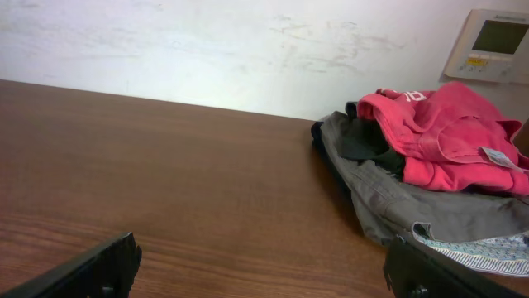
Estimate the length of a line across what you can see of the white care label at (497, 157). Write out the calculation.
Real size ≈ 5.0 cm
Edge pixels: (483, 150), (523, 170)
Size in pixels = √((523 - 483)² + (170 - 150)²) = 45 px
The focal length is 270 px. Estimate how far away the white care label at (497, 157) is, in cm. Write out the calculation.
Distance from the camera = focal length · real size / size in pixels = 270 · 5.0 / 45 = 30.0 cm
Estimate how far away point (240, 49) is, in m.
0.561
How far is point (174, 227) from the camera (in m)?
0.316
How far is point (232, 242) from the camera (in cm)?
30.5
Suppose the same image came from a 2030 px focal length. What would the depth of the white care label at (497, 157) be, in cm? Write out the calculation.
Distance from the camera = focal length · real size / size in pixels = 2030 · 5.0 / 45 = 225.6 cm
